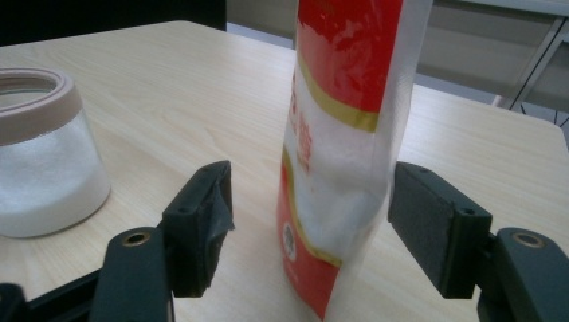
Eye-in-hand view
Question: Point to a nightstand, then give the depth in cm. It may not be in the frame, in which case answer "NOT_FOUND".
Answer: NOT_FOUND

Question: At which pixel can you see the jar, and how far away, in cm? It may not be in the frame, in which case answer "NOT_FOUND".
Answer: [39, 160], 17.5 cm

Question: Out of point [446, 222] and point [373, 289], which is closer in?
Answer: point [446, 222]

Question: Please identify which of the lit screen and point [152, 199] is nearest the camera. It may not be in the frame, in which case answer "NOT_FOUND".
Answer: NOT_FOUND

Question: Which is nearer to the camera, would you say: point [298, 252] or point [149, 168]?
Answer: point [298, 252]

